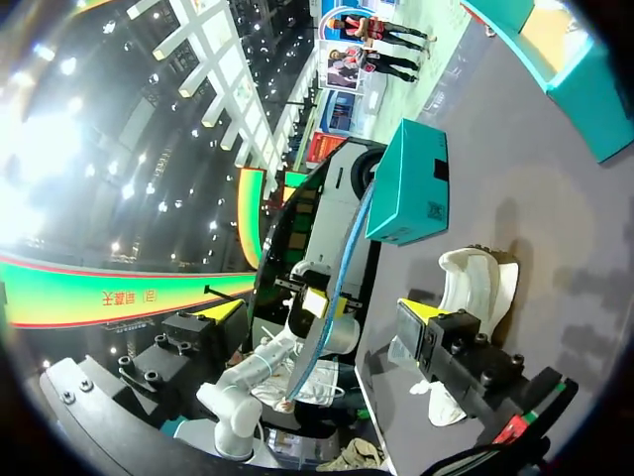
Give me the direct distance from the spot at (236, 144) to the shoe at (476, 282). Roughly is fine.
7.9 m

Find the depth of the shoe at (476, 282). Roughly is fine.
0.2 m

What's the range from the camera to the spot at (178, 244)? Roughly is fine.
5.4 m

